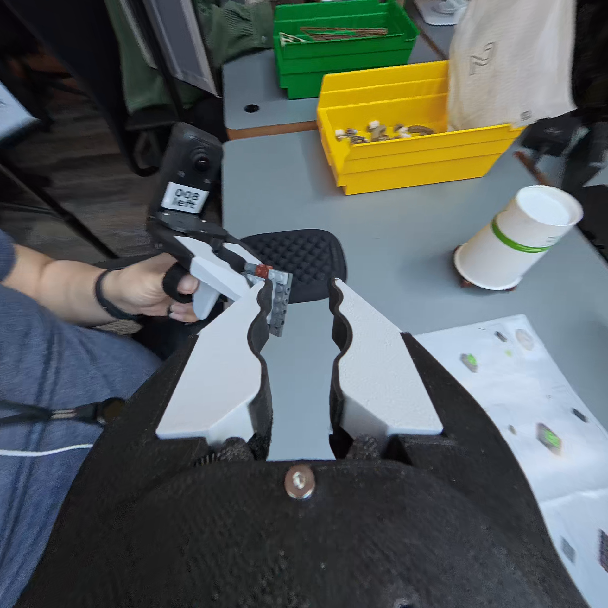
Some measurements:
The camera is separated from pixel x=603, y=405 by 0.300 m.
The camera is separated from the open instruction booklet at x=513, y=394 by 0.310 m.
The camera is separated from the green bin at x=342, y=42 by 0.515 m.
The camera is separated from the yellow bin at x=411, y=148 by 0.394 m.
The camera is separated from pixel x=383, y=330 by 0.095 m.
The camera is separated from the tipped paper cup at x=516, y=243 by 0.295 m.
